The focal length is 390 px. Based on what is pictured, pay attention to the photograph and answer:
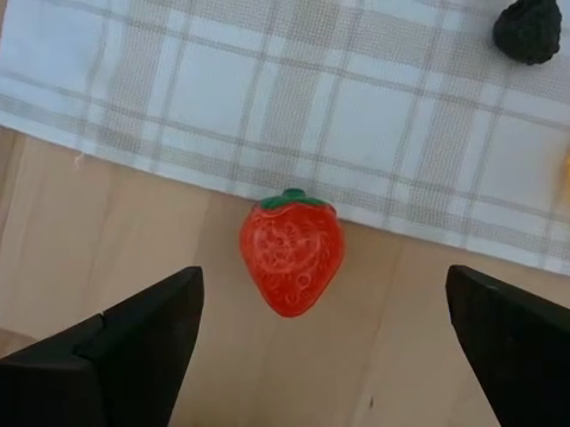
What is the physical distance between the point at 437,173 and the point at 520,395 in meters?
0.120

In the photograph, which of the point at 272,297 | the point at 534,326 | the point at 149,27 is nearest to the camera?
the point at 534,326

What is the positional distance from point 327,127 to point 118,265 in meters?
0.116

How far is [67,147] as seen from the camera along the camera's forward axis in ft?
0.575

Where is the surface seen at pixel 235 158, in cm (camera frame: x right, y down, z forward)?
(-2.2, -2.5, 17.4)

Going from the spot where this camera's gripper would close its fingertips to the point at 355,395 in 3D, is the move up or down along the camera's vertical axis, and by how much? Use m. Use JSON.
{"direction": "down", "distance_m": 0.066}

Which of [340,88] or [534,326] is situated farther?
[340,88]

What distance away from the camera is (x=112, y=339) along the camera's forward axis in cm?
6.5

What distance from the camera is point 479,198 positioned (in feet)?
0.573

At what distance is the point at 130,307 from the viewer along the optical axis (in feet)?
0.257

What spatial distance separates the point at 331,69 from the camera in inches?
6.83

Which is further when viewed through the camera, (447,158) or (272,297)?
(447,158)

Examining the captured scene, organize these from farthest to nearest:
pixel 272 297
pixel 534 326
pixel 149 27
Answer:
1. pixel 149 27
2. pixel 272 297
3. pixel 534 326

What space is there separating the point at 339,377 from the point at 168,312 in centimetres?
12.4

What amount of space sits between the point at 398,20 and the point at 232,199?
0.361 feet

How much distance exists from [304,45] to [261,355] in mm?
144

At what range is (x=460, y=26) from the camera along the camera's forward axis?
173 mm

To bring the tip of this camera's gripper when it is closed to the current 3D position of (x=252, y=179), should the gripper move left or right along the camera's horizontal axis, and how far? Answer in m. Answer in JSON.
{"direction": "left", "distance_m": 0.024}

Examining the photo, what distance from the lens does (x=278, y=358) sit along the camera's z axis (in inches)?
7.09

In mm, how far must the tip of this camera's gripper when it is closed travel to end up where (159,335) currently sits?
47

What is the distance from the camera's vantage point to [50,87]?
0.564ft

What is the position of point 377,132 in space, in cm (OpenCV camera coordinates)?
(4.1, -3.7, 17.4)

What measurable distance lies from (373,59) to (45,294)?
188 mm

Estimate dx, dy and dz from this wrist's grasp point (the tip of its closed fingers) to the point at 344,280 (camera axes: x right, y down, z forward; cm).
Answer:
(1.9, 1.1, 6.9)

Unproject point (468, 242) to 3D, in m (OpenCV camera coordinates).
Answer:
(0.084, 0.013, 0.176)

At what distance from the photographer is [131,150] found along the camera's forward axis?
0.174 metres

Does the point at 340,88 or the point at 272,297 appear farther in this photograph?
the point at 340,88
